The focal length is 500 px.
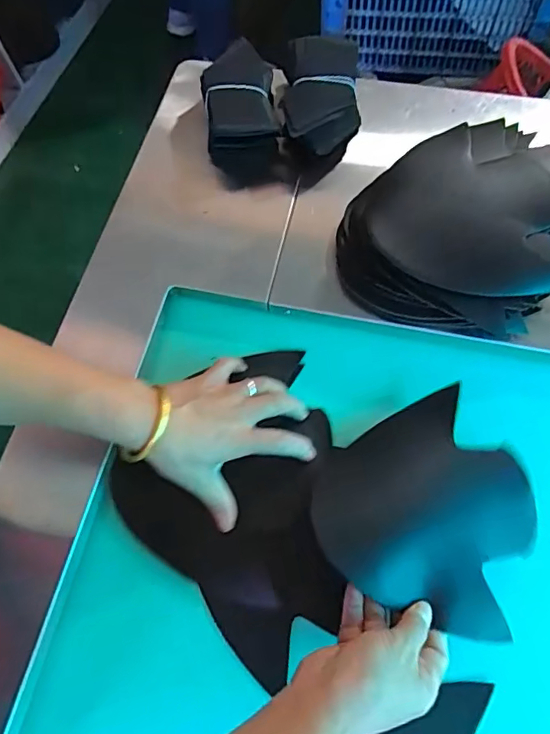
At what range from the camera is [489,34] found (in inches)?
52.02

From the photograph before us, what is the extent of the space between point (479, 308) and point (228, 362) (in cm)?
24.7

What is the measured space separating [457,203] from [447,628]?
0.383 meters

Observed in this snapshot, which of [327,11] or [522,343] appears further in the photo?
[327,11]

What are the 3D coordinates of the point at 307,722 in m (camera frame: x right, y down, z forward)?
(0.019, 0.210, 0.305)

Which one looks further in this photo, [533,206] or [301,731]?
[533,206]

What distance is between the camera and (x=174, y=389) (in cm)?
42.7

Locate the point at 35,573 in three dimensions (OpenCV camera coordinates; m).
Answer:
(-0.234, 0.202, 0.509)

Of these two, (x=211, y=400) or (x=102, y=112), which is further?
(x=102, y=112)

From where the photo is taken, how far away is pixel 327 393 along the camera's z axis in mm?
505

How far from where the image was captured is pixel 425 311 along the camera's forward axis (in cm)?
49.2

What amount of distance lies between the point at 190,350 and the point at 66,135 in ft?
4.970

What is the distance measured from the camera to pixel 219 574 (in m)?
0.454

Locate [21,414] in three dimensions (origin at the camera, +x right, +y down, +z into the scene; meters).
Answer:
(-0.186, 0.034, 0.378)

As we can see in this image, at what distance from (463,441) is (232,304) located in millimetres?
267

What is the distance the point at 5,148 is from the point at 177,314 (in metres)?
1.556

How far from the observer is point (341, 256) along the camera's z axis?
0.518m

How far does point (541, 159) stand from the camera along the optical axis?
510mm

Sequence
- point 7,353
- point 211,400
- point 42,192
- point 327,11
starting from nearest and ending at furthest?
point 7,353
point 211,400
point 327,11
point 42,192

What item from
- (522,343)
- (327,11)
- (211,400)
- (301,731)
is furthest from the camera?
(327,11)

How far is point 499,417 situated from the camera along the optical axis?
0.471 metres

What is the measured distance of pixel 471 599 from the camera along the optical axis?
0.403 meters

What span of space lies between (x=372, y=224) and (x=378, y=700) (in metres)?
0.394
